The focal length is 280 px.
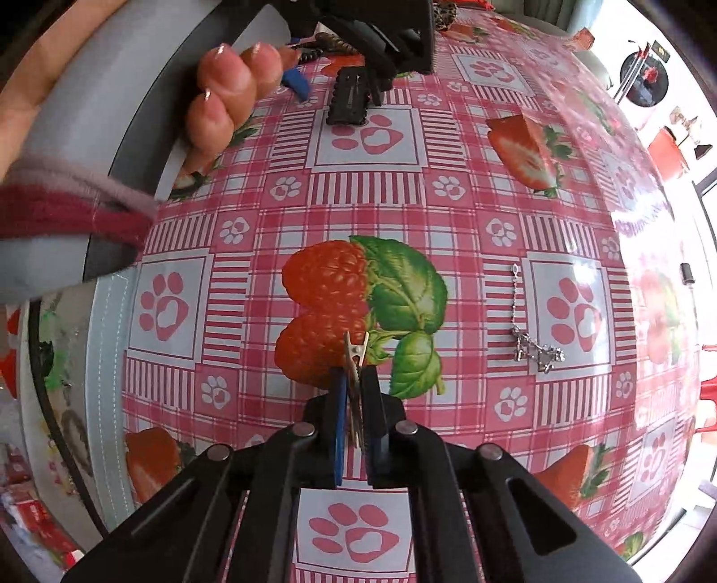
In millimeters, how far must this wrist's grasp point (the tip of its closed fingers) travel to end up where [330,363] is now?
14

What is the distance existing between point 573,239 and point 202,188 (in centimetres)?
25.7

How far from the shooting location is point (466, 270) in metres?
0.136

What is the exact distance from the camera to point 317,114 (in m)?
0.171

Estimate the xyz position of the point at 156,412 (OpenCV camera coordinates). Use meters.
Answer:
(-0.125, 0.068, 0.134)

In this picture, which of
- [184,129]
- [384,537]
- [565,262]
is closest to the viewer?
[184,129]

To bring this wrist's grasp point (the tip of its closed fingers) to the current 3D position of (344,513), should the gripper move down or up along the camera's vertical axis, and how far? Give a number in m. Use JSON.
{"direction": "down", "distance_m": 0.072}

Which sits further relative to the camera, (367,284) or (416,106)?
(416,106)

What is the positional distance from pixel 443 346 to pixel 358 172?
112 mm

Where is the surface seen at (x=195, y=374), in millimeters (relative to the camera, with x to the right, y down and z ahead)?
(-89, 39, 137)

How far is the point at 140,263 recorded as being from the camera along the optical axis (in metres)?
0.158

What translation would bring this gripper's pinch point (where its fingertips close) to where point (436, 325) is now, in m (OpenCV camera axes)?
(0.040, -0.027, 0.002)

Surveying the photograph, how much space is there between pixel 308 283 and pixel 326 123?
0.117m

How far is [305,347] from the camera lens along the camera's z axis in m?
0.135

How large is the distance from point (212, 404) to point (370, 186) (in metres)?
0.154

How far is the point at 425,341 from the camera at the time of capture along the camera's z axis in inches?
5.12

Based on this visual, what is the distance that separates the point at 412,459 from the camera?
6.9cm

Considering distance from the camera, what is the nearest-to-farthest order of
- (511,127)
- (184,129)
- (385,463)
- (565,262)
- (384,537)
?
(184,129)
(385,463)
(384,537)
(565,262)
(511,127)

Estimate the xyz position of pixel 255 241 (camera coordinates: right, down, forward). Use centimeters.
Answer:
(-5.6, -3.7, 15.1)

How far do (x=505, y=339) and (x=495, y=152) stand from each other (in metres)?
0.127

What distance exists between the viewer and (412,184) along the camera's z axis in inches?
5.88

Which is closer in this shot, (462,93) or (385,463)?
(385,463)

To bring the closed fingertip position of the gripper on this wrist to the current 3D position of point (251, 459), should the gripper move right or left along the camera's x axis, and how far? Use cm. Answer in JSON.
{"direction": "left", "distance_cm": 3.1}

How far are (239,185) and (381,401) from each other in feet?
0.519

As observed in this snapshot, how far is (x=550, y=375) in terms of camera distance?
4.67 inches

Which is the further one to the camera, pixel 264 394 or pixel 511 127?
pixel 511 127

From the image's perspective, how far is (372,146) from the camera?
15.8 cm
